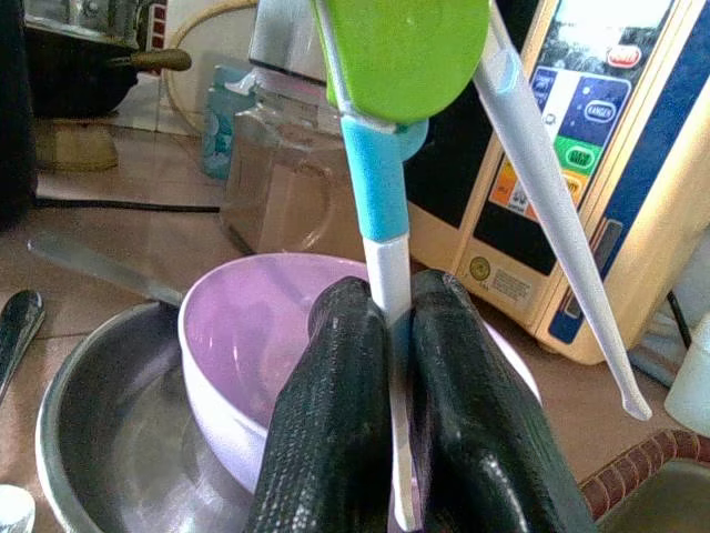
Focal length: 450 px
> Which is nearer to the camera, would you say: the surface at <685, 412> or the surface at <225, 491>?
The surface at <225, 491>.
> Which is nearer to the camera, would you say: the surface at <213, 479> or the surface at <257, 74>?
The surface at <213, 479>.
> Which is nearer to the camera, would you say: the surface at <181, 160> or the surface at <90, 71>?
The surface at <90, 71>.
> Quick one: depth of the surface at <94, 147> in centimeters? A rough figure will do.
47 centimeters.
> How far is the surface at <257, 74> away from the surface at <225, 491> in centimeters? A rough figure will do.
29 centimeters.
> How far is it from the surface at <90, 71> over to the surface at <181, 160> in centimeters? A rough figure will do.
18 centimeters.
